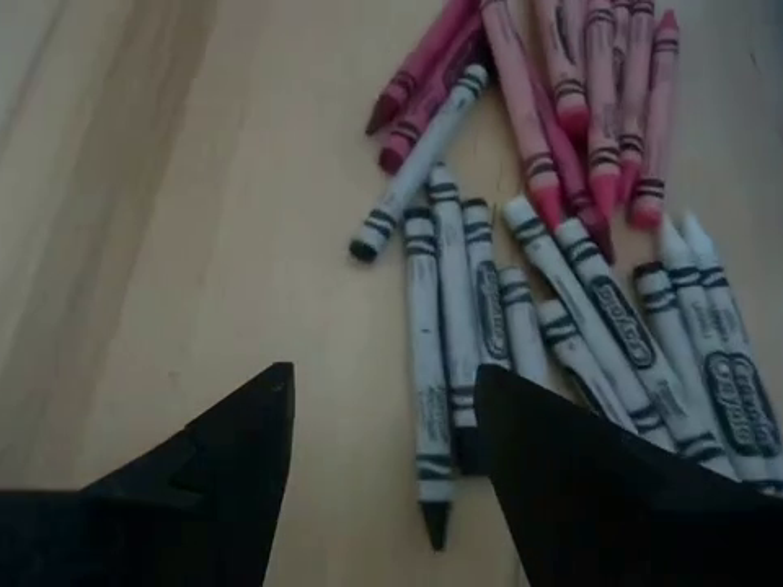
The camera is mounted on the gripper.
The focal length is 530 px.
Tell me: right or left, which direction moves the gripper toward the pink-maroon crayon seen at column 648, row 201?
right
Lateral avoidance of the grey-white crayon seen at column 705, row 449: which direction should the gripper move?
left
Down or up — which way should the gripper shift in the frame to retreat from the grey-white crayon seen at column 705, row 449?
up
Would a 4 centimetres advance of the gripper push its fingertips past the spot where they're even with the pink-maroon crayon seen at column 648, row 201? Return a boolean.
false
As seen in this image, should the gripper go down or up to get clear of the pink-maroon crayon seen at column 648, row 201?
down
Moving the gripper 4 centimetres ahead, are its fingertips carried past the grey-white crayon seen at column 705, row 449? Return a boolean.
true
